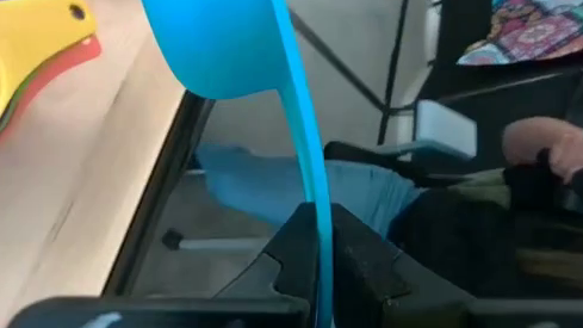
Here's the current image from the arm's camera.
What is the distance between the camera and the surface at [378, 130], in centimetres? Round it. I'd estimate 212 cm.
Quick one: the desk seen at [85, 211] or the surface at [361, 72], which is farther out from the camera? The surface at [361, 72] is farther.
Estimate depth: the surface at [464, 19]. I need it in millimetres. I'd say 2497 mm.
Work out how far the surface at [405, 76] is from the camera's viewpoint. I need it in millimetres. The camera is 2420 mm from the surface at [405, 76].
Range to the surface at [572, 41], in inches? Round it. Roughly 74 in from the viewpoint.
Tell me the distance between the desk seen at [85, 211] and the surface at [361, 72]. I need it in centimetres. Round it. About 192 cm apart.
